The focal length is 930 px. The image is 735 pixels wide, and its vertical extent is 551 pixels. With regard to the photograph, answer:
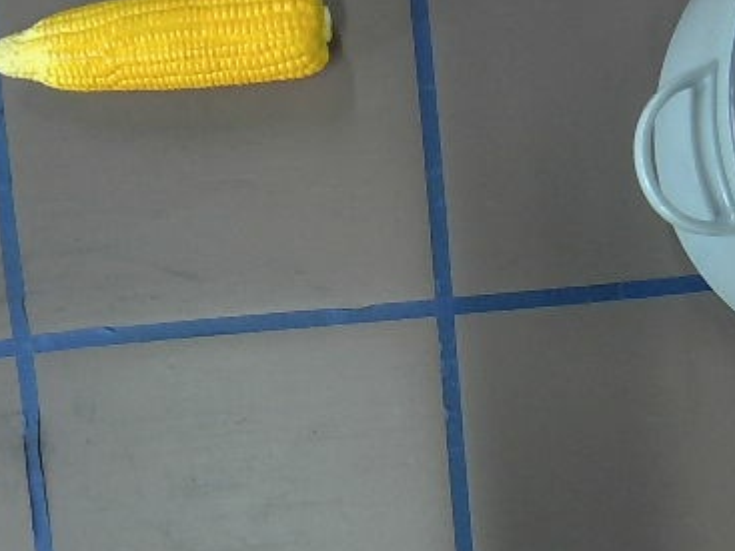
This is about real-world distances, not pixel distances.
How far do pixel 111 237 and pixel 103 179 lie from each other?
1.28 inches

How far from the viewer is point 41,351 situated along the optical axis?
1.734ft

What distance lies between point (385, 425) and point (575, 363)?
0.112m

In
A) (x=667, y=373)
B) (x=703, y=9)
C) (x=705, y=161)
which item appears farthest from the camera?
(x=667, y=373)

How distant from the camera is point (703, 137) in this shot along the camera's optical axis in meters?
0.391

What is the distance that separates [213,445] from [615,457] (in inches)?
8.92

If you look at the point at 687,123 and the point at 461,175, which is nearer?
the point at 687,123

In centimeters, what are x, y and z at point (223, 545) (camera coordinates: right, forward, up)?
(-8.2, 52.2, -15.4)

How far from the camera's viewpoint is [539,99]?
51.1 cm

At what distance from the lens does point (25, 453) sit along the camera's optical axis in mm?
529

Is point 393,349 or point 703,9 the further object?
point 393,349

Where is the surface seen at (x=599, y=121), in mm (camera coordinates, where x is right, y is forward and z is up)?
(127, 509, 84)

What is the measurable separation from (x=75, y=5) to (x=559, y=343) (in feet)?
1.074

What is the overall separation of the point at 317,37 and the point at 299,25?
1.1 centimetres

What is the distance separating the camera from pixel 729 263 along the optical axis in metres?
0.420

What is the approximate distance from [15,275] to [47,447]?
99 mm

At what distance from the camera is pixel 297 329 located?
1.705 ft

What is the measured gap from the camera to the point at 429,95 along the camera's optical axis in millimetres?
516

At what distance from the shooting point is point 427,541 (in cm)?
51.5

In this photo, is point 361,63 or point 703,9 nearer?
point 703,9

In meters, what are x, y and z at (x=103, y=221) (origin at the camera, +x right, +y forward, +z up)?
(-0.148, 0.527, 0.030)

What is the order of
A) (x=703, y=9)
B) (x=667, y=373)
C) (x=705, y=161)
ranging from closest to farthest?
(x=705, y=161), (x=703, y=9), (x=667, y=373)

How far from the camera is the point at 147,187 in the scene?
1.723ft
